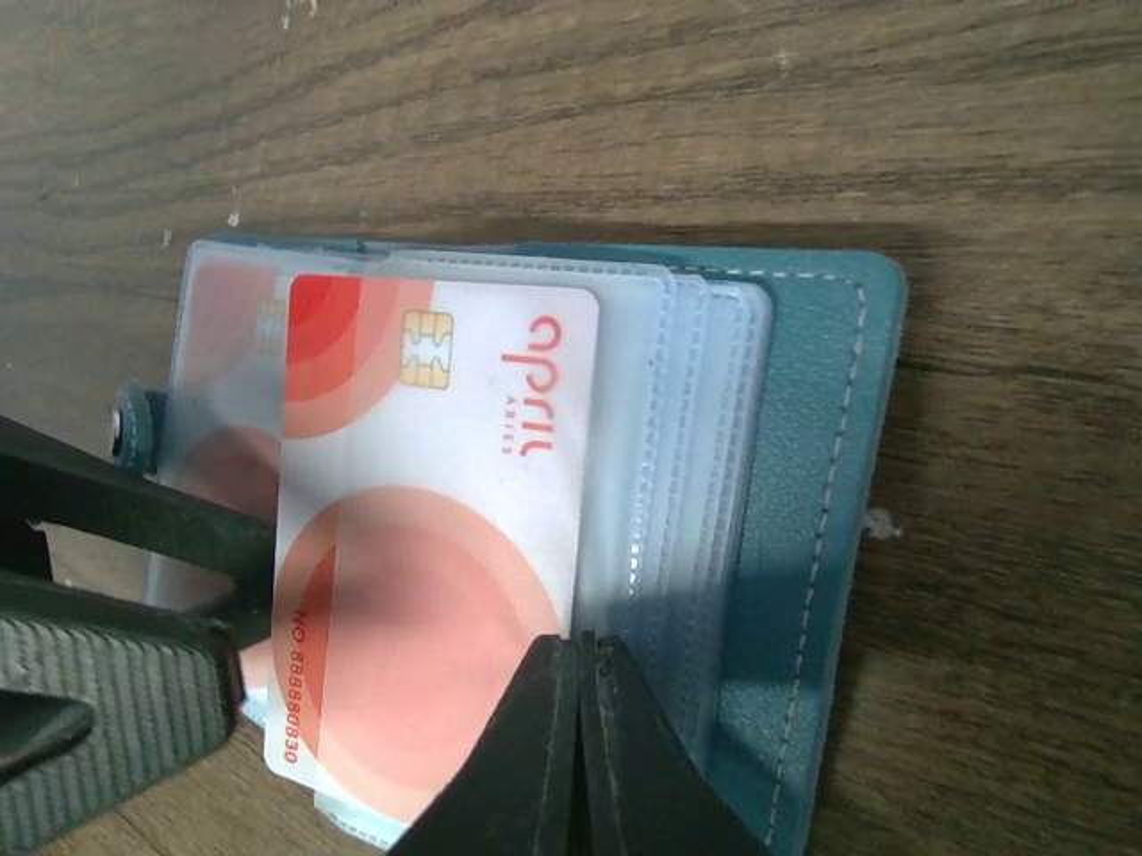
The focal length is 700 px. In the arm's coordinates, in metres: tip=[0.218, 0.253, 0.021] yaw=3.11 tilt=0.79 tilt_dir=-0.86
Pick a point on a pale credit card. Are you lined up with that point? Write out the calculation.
Pale credit card: pixel (438, 409)
Where the gripper would land if lowered vertically: (620, 664)
Gap right in the image ≈ -0.019 m
Gap up in the image ≈ 0.038 m
Image right, in the arm's axes = (cos(yaw), sin(yaw)) = (cos(3.11), sin(3.11)) = (-1.000, 0.032)
Image up, in the arm's axes = (-sin(yaw), cos(yaw)) = (-0.032, -1.000)
Move = gap right · image right + gap up · image up = -0.019 · (-1.000, 0.032) + 0.038 · (-0.032, -1.000) = (0.018, -0.039) m
Target = tip + move = (0.218, 0.253) + (0.018, -0.039) = (0.236, 0.214) m
Distance to move = √(0.018² + (-0.039)²) = 0.043 m
Lined up (within 0.02 m)? 0.043 ≥ 0.02, so no
